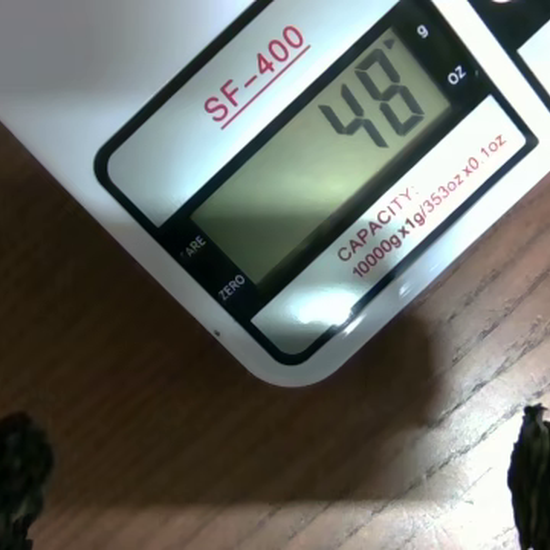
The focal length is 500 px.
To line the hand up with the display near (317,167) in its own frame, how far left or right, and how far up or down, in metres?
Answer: right: 0.007, then up: 0.049
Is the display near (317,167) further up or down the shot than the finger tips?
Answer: up
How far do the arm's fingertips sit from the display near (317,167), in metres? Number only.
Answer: 0.055
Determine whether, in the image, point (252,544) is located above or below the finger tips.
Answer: below
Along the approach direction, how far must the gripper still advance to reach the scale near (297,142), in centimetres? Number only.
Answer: 2.5
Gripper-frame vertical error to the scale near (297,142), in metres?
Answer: up: 0.053
